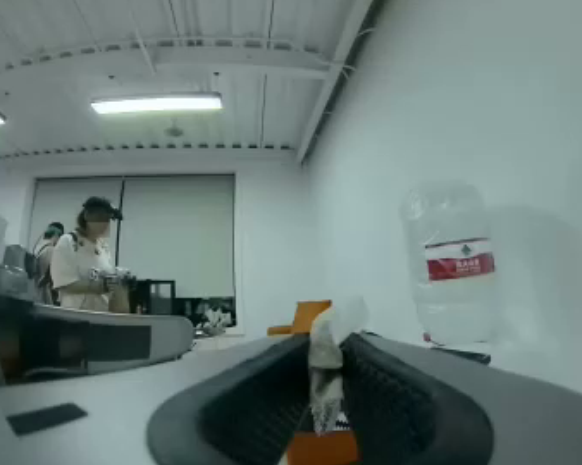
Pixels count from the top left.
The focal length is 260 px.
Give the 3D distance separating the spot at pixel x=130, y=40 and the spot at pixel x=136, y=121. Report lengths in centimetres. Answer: Roughly 131.8 cm.
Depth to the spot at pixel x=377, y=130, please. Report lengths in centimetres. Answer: About 153.2 cm.
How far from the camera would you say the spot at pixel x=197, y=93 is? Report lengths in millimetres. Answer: Roughly 1946 mm.
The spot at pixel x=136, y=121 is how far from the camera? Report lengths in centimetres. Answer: I'd say 281.5 cm.
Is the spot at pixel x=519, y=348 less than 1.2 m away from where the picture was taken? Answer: Yes.
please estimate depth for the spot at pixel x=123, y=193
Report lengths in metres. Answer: Maybe 3.641 m.
